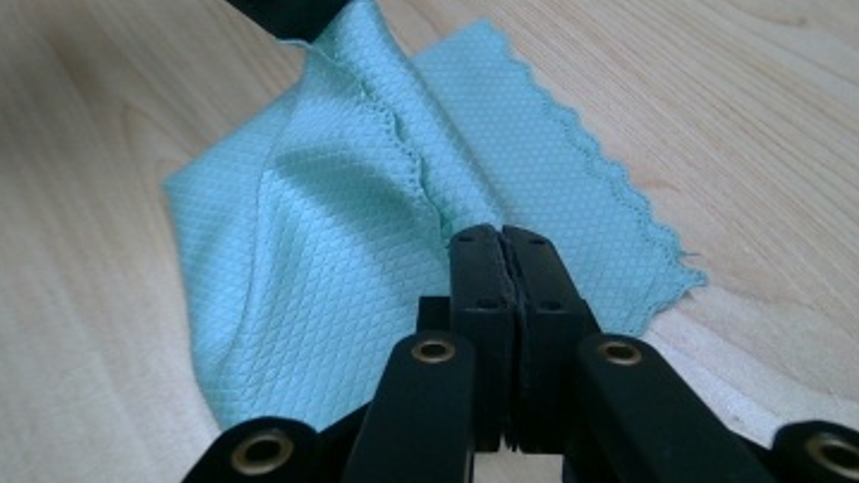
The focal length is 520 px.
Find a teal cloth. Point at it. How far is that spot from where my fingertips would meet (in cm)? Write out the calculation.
Where the fingertips would meet: pixel (494, 283), depth: about 11.2 cm
Teal cloth: pixel (431, 123), depth: about 13.2 cm
Forward = object depth - fingertip depth = 13.2 - 11.2 = 2.0 cm
Right of the fingertips: about -1.4 cm
Down from the fingertips: about -3.9 cm
Straight-line distance = sqrt(forward^2 + right^2 + down^2) = sqrt(2.0^2 + (-1.4)^2 + (-3.9)^2) = 4.6 cm
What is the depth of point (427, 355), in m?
0.07
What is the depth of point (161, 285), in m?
0.16
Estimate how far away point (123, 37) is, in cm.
20.8
